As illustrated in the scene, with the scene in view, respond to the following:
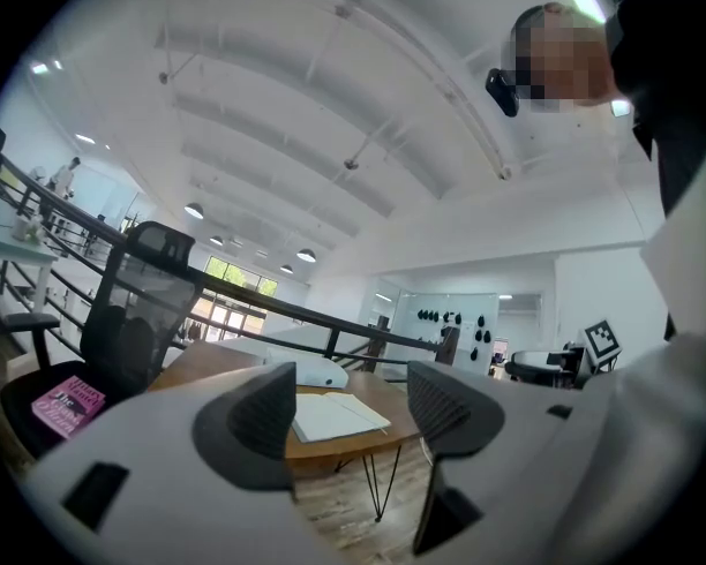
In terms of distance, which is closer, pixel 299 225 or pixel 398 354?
pixel 398 354

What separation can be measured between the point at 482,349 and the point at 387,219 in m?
3.632

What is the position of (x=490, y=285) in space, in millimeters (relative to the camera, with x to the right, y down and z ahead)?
(2939, 75, 3139)

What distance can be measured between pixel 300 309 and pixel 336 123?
2891 mm

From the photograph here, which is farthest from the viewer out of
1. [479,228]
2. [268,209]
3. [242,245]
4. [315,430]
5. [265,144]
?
[242,245]

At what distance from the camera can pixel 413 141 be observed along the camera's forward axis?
2.090 m

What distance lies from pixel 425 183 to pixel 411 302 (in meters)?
3.313

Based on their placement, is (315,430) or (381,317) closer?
(315,430)

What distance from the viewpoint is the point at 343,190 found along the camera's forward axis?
11.756ft

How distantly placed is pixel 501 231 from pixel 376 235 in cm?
282.5

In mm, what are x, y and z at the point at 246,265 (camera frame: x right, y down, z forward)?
(-3792, -584, 5565)

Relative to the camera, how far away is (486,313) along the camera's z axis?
124.63 inches

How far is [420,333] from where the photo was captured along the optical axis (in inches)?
169.88

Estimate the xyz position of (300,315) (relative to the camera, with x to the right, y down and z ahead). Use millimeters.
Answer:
(-310, 196, 993)

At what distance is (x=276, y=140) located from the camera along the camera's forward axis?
8.489 ft

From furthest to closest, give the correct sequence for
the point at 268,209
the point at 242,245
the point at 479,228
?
1. the point at 242,245
2. the point at 268,209
3. the point at 479,228

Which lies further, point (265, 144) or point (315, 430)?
point (265, 144)

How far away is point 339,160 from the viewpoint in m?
2.910

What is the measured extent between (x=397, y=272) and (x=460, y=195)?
5.915 ft

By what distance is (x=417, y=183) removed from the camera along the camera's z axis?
266.2 centimetres

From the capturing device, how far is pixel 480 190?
2.140 metres

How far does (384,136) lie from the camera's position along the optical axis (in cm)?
211.9

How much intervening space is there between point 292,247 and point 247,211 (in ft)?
6.442
